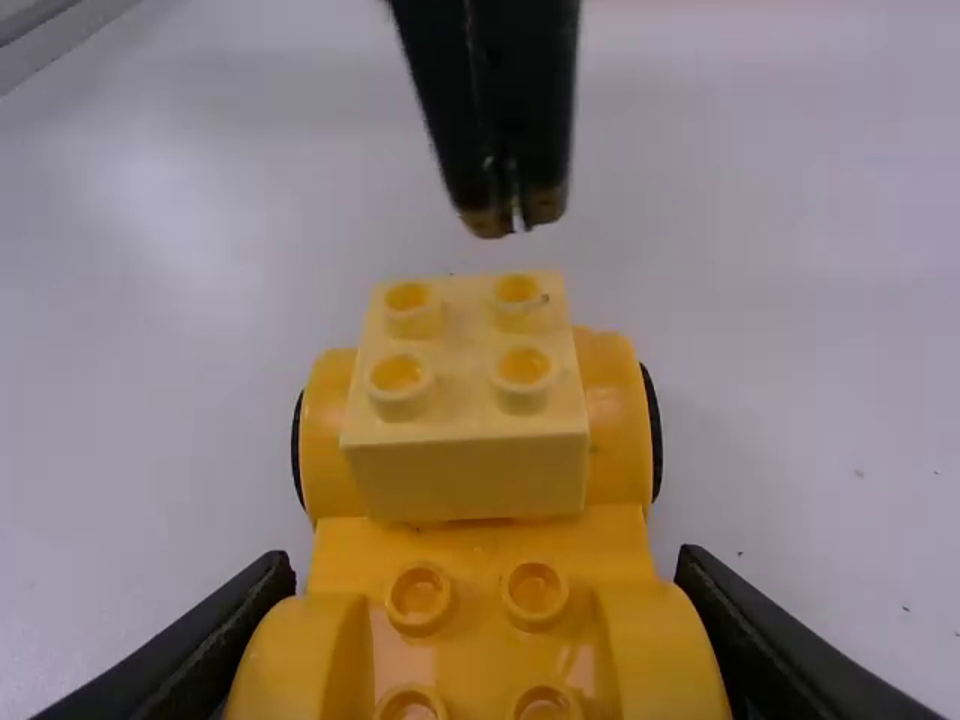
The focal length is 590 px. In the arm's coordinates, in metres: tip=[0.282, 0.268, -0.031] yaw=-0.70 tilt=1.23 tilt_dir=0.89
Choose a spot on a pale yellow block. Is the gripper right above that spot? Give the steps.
Pale yellow block: at (473, 467)
Where the gripper would land: (486, 582)
Gap right in the image ≈ -0.001 m
Gap up in the image ≈ 0.006 m
Image right, in the arm's axes = (cos(yaw), sin(yaw)) = (cos(-0.70), sin(-0.70)) = (0.765, -0.644)
Image up, in the arm's axes = (-sin(yaw), cos(yaw)) = (0.644, 0.765)
Move = gap right * image right + gap up * image up = -0.001 * (0.765, -0.644) + 0.006 * (0.644, 0.765) = (0.003, 0.005) m
Target = tip + move = (0.282, 0.268) + (0.003, 0.005) = (0.285, 0.273) m
Length of the move = sqrt(0.003^2 + 0.005^2) = 0.006 m
Lined up (within 0.02 m)? 0.006 < 0.02, so yes
